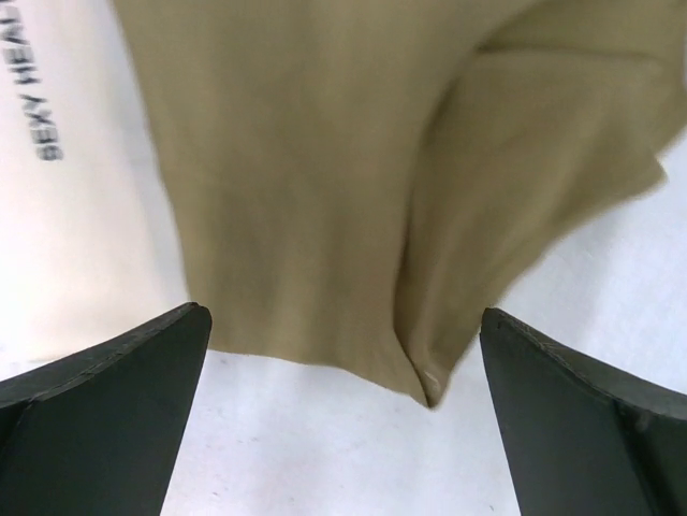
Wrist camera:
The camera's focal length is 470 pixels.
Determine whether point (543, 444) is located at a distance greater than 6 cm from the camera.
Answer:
Yes
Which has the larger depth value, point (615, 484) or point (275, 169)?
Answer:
Point (275, 169)
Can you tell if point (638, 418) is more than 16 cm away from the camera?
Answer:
No
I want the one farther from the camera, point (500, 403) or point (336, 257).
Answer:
Point (336, 257)
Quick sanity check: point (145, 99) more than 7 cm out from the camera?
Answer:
Yes
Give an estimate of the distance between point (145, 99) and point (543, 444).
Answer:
About 15.9 cm
